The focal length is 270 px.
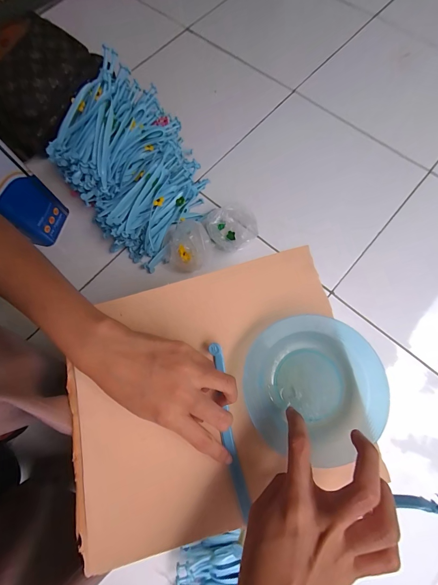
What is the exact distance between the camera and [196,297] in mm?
299

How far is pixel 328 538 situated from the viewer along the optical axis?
175mm

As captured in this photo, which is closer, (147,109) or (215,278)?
(215,278)

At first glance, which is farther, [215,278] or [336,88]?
[336,88]

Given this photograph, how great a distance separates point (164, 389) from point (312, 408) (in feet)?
0.482

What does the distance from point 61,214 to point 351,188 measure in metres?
0.688

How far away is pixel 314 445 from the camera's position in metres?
0.253

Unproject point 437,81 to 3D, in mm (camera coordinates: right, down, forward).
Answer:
(608, -585, 745)

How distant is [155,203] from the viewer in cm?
53.0

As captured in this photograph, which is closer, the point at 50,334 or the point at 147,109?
the point at 50,334

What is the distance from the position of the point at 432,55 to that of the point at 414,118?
0.502ft

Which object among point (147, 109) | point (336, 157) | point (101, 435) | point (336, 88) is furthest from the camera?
point (336, 88)

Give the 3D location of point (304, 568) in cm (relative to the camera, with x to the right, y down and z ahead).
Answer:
(5.4, 17.4, 16.9)

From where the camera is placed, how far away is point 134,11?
2.630 feet

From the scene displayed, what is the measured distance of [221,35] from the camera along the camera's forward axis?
2.846 ft

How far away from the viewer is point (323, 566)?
17.3 centimetres

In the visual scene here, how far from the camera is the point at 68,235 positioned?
61.0 cm

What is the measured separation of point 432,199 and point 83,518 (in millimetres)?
812

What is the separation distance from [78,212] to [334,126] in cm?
64.9

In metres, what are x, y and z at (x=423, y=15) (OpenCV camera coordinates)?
(0.658, -0.890, 0.861)

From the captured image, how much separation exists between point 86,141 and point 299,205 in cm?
51.6

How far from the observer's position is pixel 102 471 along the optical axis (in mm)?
252

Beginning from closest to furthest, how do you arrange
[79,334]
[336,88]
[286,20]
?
1. [79,334]
2. [336,88]
3. [286,20]
